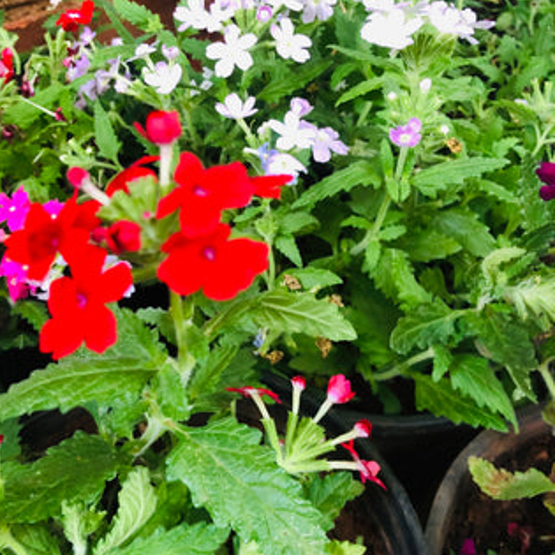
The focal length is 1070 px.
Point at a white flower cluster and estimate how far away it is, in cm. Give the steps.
Pixel: (414, 14)
Edge pixels: (365, 7), (492, 22)
Size in the image = sqrt((492 - 365)**2 + (22 - 7)**2) = 128 px
Physical size ~ 4.6 cm
Depth = focal length * physical size / size in the image = 1070 * 4.6 / 128 = 38.5 cm
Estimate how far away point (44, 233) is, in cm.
26.2
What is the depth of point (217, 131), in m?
0.436
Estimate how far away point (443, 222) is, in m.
0.420
